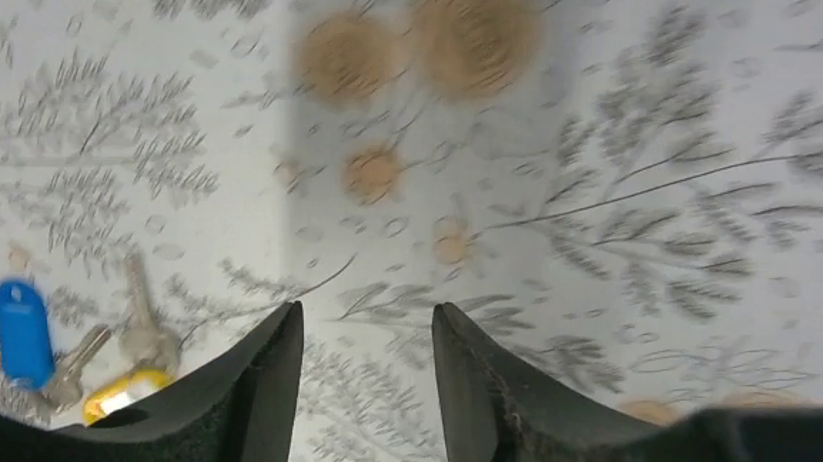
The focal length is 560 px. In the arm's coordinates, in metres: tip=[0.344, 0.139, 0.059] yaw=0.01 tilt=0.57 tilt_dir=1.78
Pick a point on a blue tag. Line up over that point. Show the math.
Blue tag: pixel (19, 312)
Spot straight below the gripper: (389, 249)
Offset right in the picture ≈ -0.150 m
Offset up in the picture ≈ -0.031 m
Picture right, in the arm's axes = (cos(yaw), sin(yaw)) = (cos(0.01), sin(0.01)) = (1.000, 0.010)
Picture up, in the arm's axes = (-sin(yaw), cos(yaw)) = (-0.010, 1.000)
Move = offset right × picture right + offset up × picture up = -0.150 × (1.000, 0.010) + (-0.031) × (-0.010, 1.000) = (-0.150, -0.033) m
Target = tip + move = (0.344, 0.139) + (-0.150, -0.033) = (0.194, 0.106) m
Distance to move = √((-0.150)² + (-0.033)²) = 0.154 m
Lined up to begin with (within 0.02 m)? 0.154 ≥ 0.02, so no
